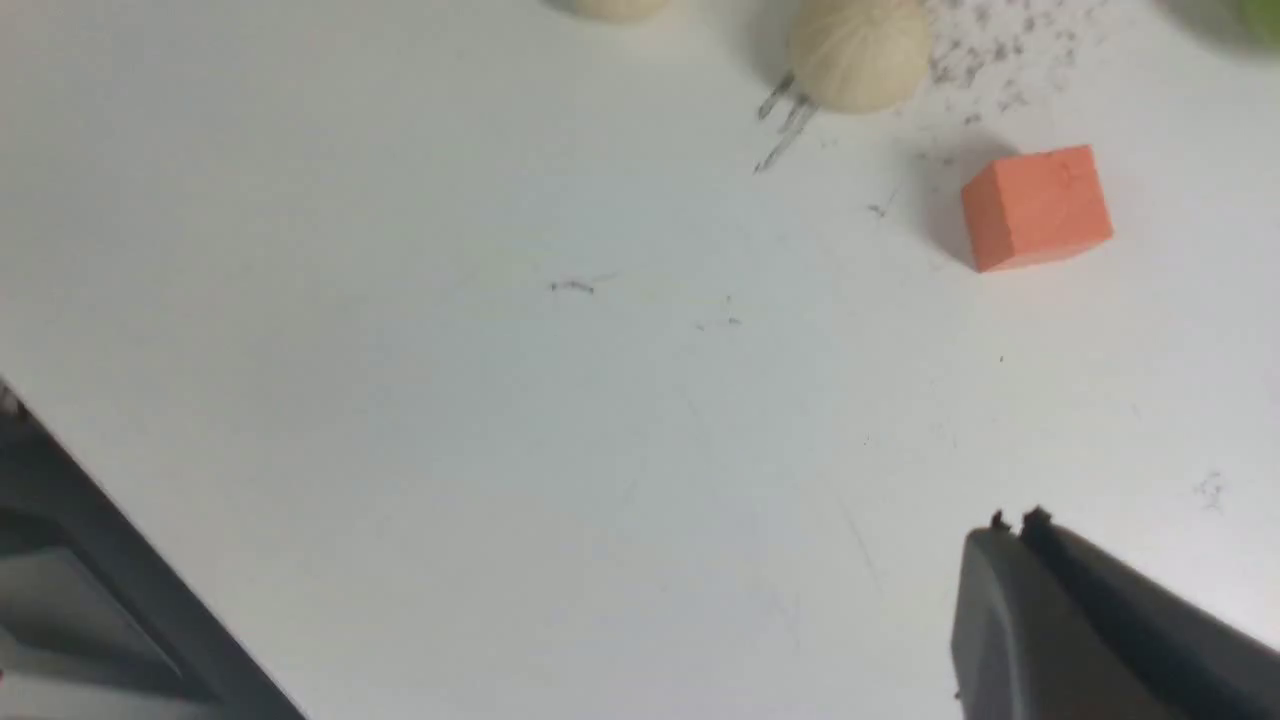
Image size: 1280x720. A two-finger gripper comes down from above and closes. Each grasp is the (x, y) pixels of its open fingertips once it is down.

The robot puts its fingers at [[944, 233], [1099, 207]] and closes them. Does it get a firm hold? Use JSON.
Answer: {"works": true}

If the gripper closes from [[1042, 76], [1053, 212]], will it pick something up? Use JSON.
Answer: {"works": false, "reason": "finger_hits_object"}

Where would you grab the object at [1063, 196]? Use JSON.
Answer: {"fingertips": [[1010, 149], [1029, 292]]}

